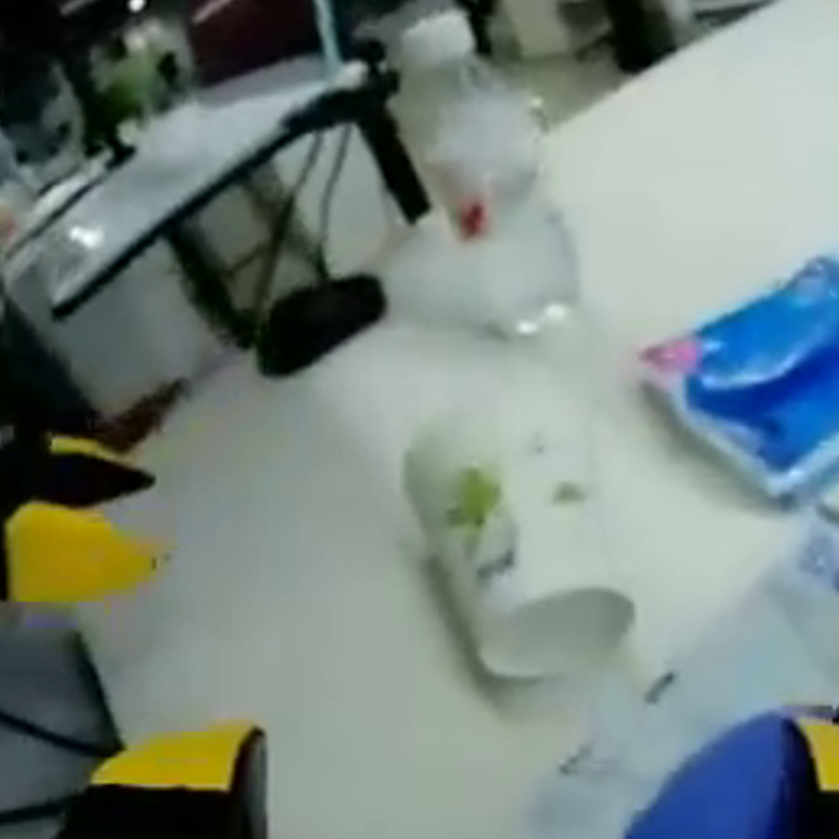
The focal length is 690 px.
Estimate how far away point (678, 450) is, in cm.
28.0
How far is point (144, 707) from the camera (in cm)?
27.2
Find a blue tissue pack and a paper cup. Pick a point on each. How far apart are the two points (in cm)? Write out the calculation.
Blue tissue pack: pixel (811, 372), depth ~ 26.2 cm
Paper cup: pixel (502, 486), depth ~ 21.7 cm
Gap in the image plane ~ 13.3 cm
Depth gap = 26.2 - 21.7 = 4.5 cm
Distance = sqrt(gap in the image plane**2 + depth gap**2) = sqrt(13.3**2 + 4.5**2) = 14.0 cm
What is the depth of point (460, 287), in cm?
44.5
